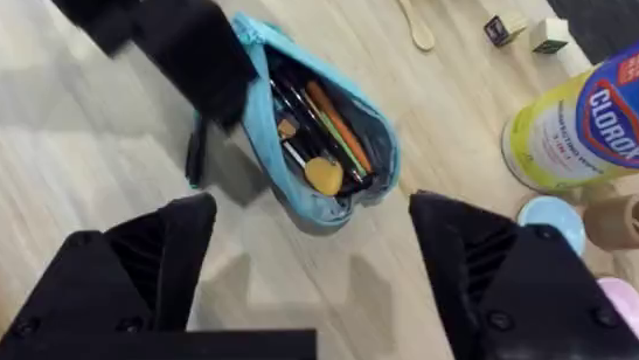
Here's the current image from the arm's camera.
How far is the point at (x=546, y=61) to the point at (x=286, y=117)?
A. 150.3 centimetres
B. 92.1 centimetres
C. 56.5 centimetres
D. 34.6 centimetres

D

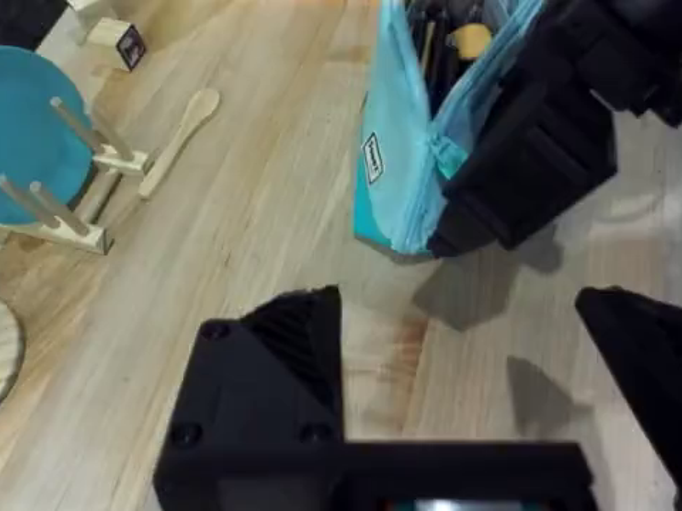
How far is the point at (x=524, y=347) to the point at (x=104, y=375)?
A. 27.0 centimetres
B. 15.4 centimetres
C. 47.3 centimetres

A

